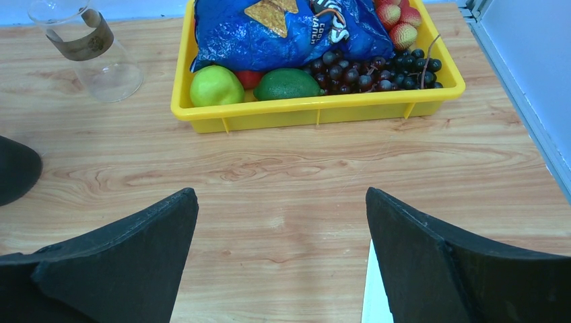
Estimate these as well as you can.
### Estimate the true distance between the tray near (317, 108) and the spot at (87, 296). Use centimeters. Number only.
32.3

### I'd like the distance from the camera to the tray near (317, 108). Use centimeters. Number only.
36.1

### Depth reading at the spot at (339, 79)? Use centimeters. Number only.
39.1

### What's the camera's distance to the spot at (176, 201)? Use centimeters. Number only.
12.1

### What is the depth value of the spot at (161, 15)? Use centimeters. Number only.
56.6

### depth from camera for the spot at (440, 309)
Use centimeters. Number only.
7.9

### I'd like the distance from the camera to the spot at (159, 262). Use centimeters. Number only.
10.4

